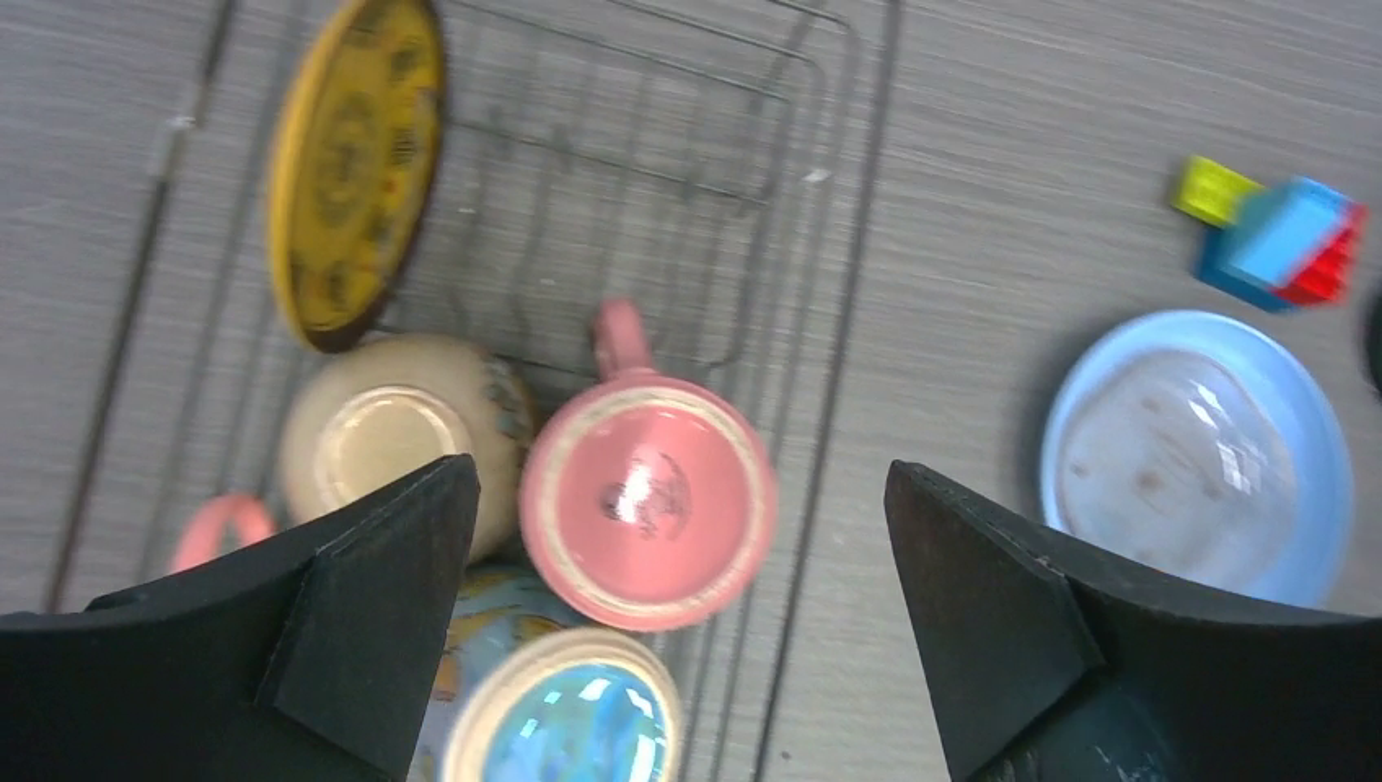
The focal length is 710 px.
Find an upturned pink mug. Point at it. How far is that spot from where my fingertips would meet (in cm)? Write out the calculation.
Where the fingertips would meet: at (675, 479), depth ≈ 14.9 cm
Upturned pink mug: at (649, 505), depth ≈ 23.6 cm
Forward = object depth − fingertip depth = 23.6 − 14.9 = 8.7 cm
Right of the fingertips ≈ -1.1 cm
Down from the fingertips ≈ 2.0 cm
Total distance = √(forward² + right² + down²) = √(8.7² + (-1.1)² + 2.0²) = 9.0 cm
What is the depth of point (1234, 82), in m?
0.451
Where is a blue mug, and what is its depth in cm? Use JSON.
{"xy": [563, 729], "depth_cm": 22.2}
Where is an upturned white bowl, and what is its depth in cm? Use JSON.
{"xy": [396, 443], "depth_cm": 27.1}
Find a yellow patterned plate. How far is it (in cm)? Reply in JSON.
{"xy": [354, 163], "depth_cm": 27.7}
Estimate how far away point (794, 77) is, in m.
0.402
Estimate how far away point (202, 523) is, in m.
0.266
